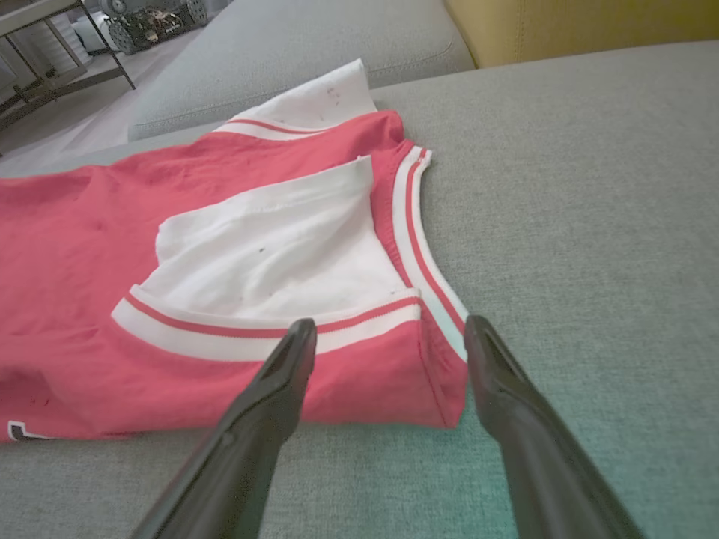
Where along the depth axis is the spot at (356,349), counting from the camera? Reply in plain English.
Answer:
Looking through the camera, the spot at (356,349) is about 13.4 cm away.
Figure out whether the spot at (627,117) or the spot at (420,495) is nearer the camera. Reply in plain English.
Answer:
Between the spot at (420,495) and the spot at (627,117), the one more in the foreground is the spot at (420,495).
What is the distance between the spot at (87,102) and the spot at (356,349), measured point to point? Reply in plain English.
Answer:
In the real scene, the spot at (87,102) and the spot at (356,349) are separated by 261.3 cm, point to point.
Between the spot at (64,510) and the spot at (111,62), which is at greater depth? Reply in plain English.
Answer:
Of the two, the spot at (64,510) and the spot at (111,62), the farther is the spot at (111,62).
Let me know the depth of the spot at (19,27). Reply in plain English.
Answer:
From the viewpoint of this photo, the spot at (19,27) is 165.4 cm away.
